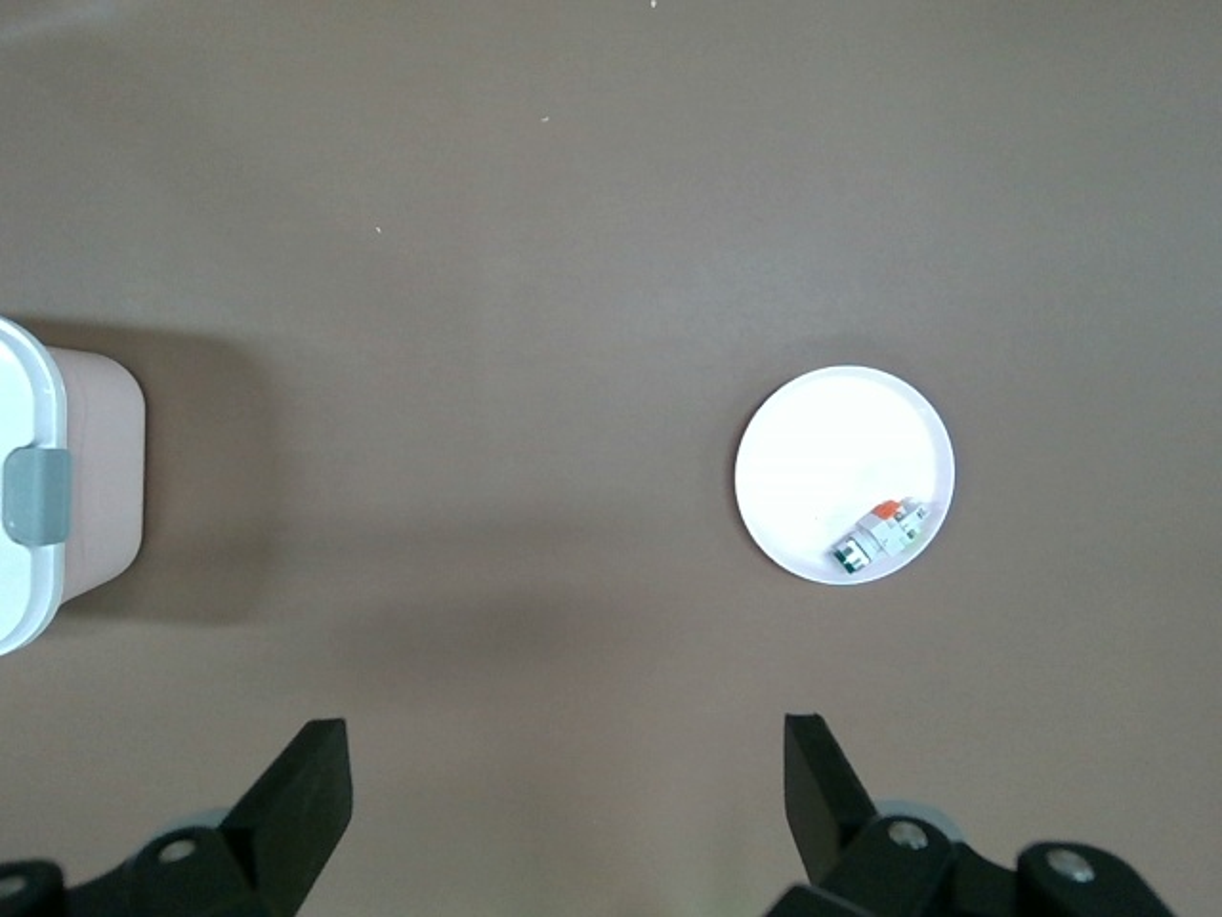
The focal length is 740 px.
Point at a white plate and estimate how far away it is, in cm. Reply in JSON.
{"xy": [846, 438], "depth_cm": 63.0}
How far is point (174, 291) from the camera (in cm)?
62.6
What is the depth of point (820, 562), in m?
0.64
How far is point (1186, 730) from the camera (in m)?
0.66
